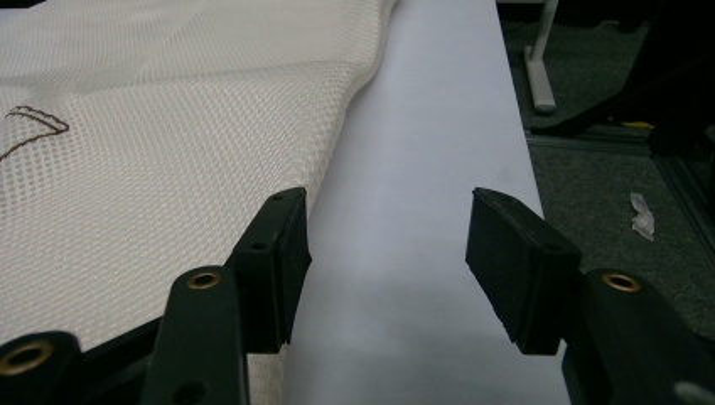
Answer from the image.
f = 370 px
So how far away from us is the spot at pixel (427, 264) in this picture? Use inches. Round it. The depth is 6 inches.
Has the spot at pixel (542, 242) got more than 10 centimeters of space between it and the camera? No.
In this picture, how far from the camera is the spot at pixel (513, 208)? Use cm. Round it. Estimated at 9 centimeters.
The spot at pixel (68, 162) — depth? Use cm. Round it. About 20 centimeters from the camera.
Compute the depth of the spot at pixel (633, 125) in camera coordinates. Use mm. The spot at pixel (633, 125) sits about 1152 millimeters away.
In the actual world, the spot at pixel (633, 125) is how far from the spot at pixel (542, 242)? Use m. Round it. About 1.39 meters apart.
